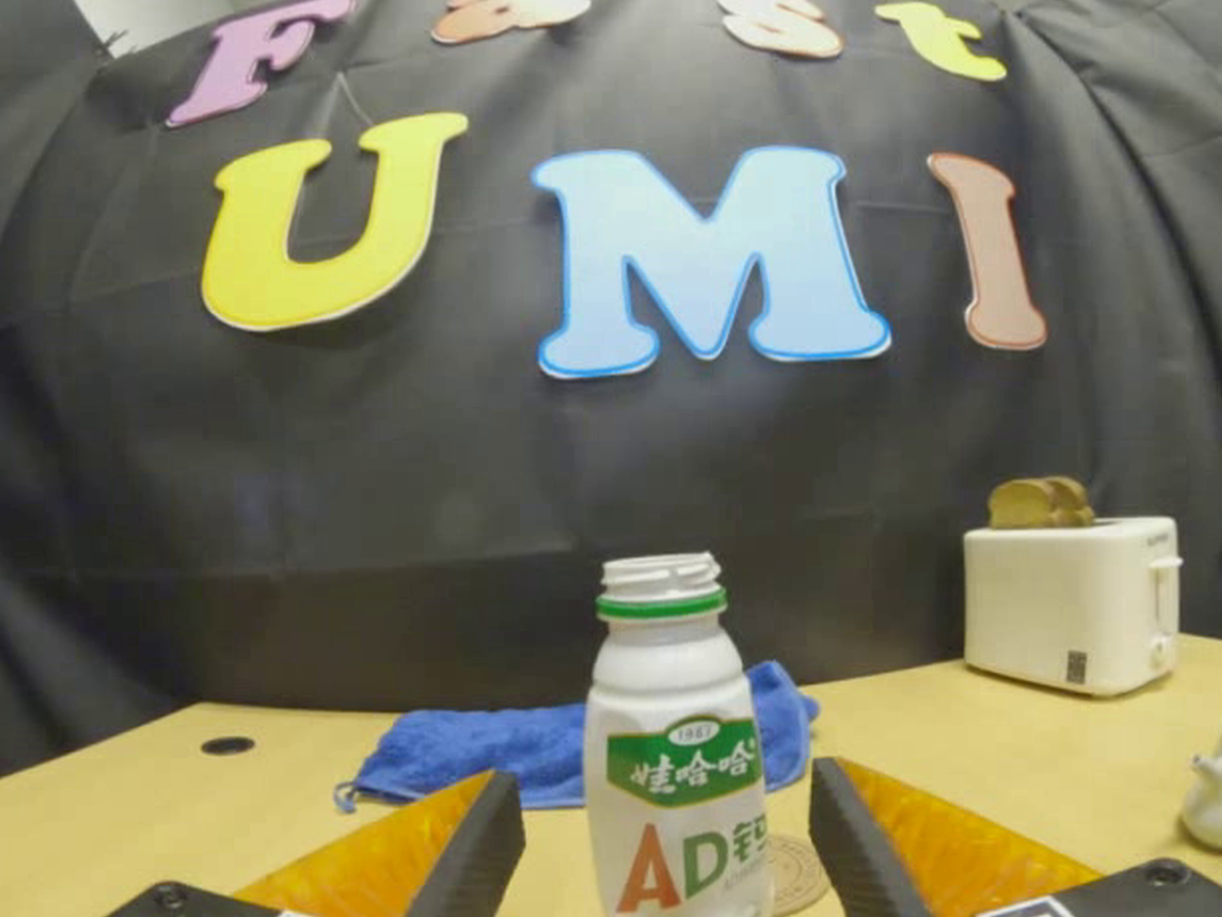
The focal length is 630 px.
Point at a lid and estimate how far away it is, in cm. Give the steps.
Position in the image: (651, 584)
Endpoints: (604, 591), (717, 581)
Size in pixels = √((717 - 604)² + (591 - 581)²) = 113 px
Real size ≈ 3.4 cm
Distance = focal length · real size / size in pixels = 630 · 3.4 / 113 = 19.0 cm
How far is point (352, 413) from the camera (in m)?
0.609
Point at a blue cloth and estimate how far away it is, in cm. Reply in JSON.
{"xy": [439, 749], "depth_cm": 42.4}
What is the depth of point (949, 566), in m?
0.638
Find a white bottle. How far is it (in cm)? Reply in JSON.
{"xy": [677, 818], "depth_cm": 17.1}
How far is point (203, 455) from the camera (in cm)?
60.0
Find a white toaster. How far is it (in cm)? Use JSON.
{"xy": [1066, 584], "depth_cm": 47.2}
